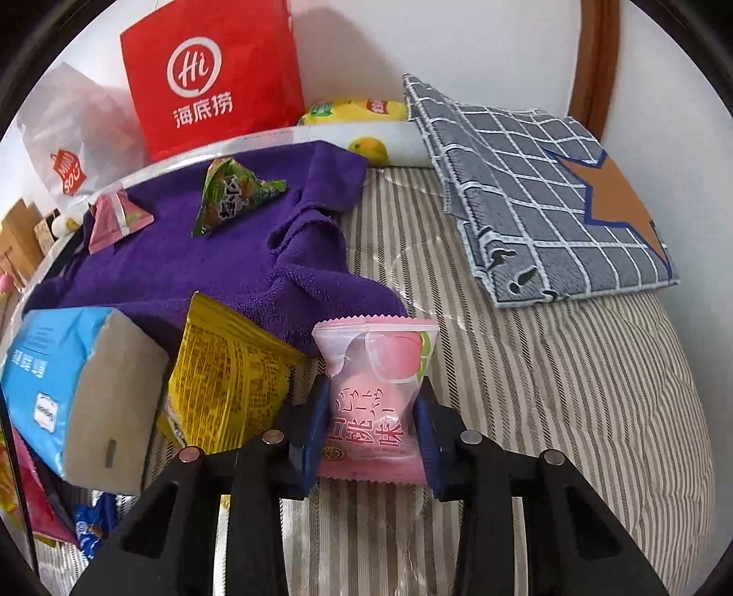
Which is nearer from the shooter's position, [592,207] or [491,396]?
[491,396]

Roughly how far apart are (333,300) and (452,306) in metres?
0.071

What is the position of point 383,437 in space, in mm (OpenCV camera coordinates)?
(4, 46, 96)

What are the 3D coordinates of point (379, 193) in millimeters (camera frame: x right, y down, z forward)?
(6, -107, 239)

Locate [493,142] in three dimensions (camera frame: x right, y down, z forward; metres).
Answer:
(0.124, -0.173, 0.232)

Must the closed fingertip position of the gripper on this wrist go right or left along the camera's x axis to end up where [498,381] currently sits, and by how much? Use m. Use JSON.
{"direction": "right", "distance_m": 0.062}

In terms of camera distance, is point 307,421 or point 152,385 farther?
point 152,385

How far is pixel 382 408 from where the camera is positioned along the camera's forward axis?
9.8cm

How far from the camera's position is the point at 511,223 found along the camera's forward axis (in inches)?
6.21

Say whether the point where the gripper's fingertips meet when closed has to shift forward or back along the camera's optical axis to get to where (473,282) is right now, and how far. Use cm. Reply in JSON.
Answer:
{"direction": "forward", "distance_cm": 4.4}

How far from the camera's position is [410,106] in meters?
0.302

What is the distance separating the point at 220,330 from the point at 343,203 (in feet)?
0.484

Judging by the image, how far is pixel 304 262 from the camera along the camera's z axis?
0.424 ft

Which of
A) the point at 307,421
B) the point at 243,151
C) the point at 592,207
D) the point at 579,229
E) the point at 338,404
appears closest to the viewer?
the point at 307,421

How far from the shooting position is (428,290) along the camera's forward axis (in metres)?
0.167

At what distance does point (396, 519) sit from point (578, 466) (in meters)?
0.093

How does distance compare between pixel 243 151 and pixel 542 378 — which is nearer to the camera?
pixel 542 378

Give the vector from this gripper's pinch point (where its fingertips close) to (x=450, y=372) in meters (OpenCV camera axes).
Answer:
(0.037, -0.007, 0.005)

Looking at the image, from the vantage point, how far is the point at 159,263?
0.594 ft

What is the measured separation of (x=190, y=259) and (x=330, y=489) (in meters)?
0.185

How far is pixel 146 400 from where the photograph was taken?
10.8 cm

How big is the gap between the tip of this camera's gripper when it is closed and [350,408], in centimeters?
3.0

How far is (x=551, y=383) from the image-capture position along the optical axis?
0.416 feet

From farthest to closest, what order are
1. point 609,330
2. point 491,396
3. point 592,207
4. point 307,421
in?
point 592,207
point 609,330
point 491,396
point 307,421

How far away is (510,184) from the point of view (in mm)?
190

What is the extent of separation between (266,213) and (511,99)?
431 mm

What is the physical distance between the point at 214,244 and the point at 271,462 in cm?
18.1
